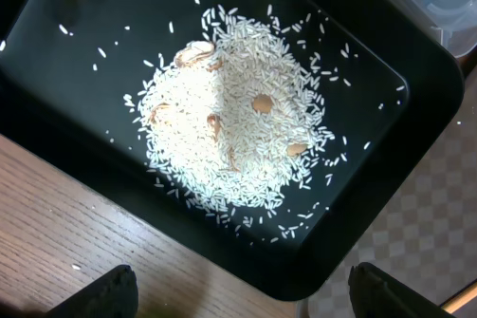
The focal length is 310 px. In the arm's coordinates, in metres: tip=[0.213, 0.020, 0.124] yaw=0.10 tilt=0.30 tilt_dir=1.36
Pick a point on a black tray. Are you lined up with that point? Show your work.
Black tray: at (69, 95)
Where the gripper would land: (223, 186)
Offset right in the picture: about -0.104 m
Offset up in the picture: about 0.063 m
Picture right, in the arm's axes = (cos(yaw), sin(yaw)) = (cos(0.10), sin(0.10)) = (0.995, 0.100)
Picture up, in the arm's axes = (-sin(yaw), cos(yaw)) = (-0.100, 0.995)
Move = offset right * picture right + offset up * picture up = -0.104 * (0.995, 0.100) + 0.063 * (-0.100, 0.995) = (-0.110, 0.052) m
Goal = tip + move = (0.213, 0.020) + (-0.110, 0.052) = (0.103, 0.072) m
Distance to move = sqrt((-0.110)^2 + 0.052^2) = 0.122 m
Lined up (within 0.02 m)? 0.122 >= 0.02, so no
